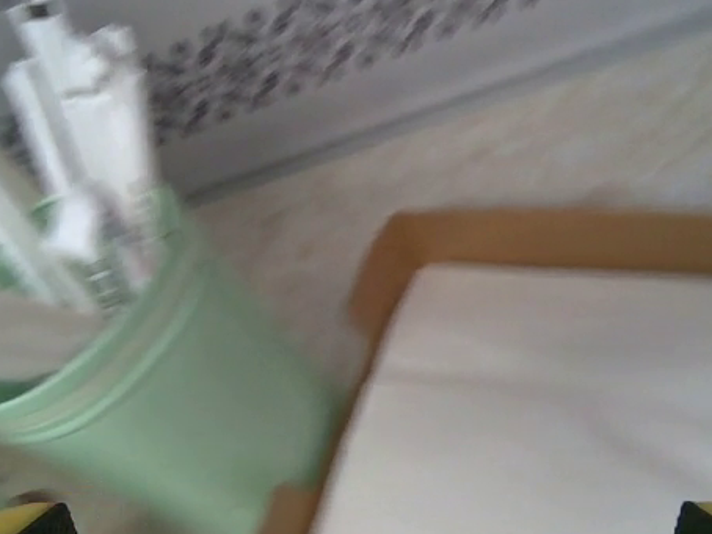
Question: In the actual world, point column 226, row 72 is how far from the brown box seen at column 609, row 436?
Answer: 0.359 metres

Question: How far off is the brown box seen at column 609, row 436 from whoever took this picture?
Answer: 0.247 metres

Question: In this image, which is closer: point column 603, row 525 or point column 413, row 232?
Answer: point column 603, row 525

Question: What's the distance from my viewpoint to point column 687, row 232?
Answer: 0.270 metres

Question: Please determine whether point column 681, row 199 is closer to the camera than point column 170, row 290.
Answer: no

